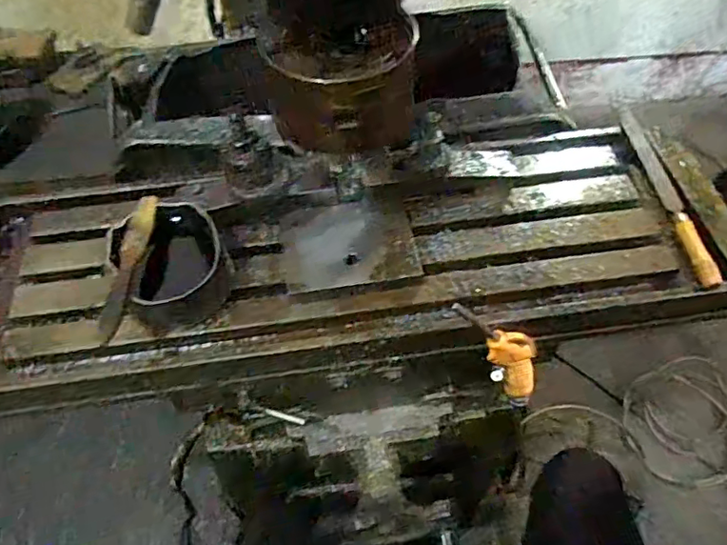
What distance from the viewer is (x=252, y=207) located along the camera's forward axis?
548mm

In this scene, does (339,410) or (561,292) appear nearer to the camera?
(561,292)

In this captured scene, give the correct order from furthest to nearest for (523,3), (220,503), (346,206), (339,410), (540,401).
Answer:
(523,3)
(540,401)
(220,503)
(339,410)
(346,206)

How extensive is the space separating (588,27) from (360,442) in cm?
168.4

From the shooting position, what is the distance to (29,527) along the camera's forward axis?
1.185 meters

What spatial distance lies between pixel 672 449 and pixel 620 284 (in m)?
1.003

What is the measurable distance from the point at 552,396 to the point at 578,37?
1164mm

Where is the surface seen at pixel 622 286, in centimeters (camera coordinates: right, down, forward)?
(25.6, 1.4, 55.3)

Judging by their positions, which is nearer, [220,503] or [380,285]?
[380,285]

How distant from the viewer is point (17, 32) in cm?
145.3

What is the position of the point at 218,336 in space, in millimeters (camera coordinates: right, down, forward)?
(-139, 61, 535)

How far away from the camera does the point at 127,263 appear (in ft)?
1.613

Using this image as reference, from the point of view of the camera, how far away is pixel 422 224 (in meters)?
0.582

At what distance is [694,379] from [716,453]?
0.172 meters

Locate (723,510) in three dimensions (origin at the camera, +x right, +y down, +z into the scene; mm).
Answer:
(844, 556, 1311)

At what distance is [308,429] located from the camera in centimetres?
64.5

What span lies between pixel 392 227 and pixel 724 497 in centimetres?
124.8

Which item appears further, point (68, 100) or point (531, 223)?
point (68, 100)

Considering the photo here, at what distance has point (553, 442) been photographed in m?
1.167

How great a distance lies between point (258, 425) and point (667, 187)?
53.5 cm

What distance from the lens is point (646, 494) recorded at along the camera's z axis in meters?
1.226

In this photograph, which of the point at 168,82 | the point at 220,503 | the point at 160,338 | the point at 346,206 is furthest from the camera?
the point at 220,503

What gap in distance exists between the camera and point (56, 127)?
133.7 cm
